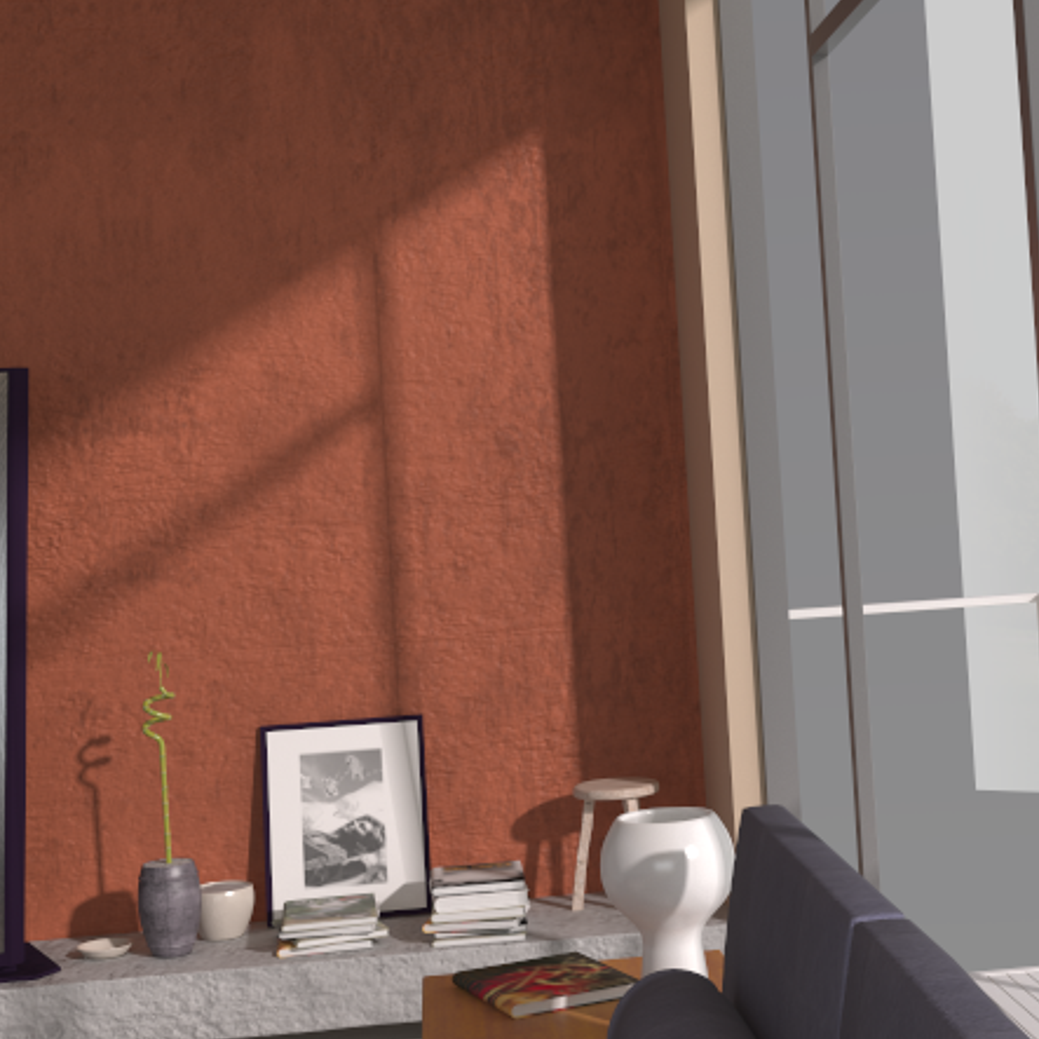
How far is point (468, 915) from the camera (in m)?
5.575
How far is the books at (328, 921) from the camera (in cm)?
557.6
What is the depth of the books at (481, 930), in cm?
561.2
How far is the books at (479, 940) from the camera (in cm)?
560.5
